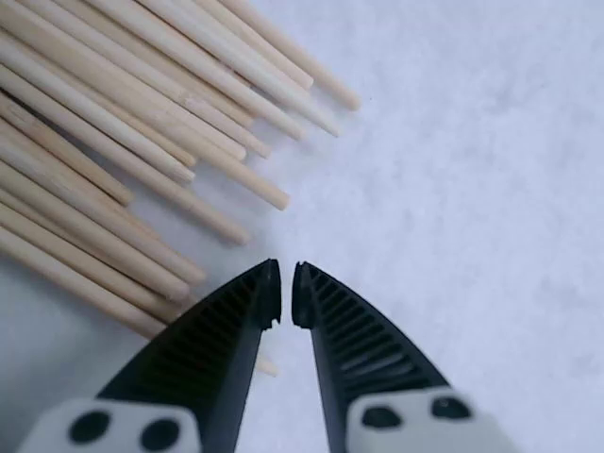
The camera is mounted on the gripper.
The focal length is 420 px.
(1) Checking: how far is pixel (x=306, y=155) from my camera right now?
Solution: Around 14.8 centimetres.
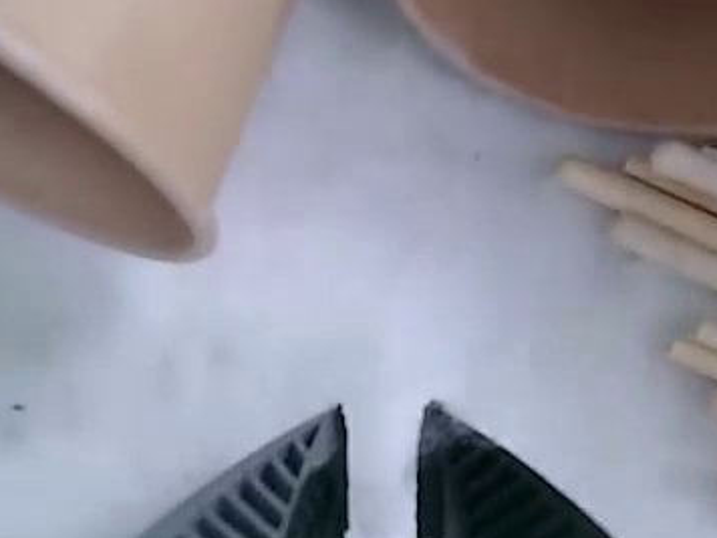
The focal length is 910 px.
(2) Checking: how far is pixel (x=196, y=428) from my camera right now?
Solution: Around 13.8 centimetres.
